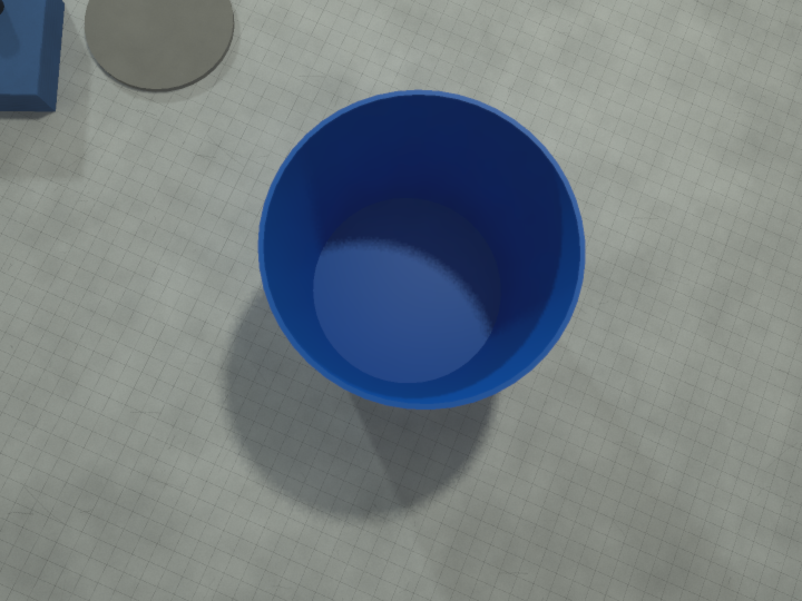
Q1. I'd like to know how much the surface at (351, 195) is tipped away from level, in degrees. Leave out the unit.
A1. 83

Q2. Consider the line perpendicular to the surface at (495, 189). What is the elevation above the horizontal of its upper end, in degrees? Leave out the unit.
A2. 6

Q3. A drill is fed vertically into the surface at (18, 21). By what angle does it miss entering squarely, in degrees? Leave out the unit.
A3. 0

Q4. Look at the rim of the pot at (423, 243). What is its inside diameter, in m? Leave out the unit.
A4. 0.14

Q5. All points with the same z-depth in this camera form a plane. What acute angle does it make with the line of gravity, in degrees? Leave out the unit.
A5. 81

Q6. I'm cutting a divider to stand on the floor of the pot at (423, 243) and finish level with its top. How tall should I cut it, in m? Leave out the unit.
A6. 0.12

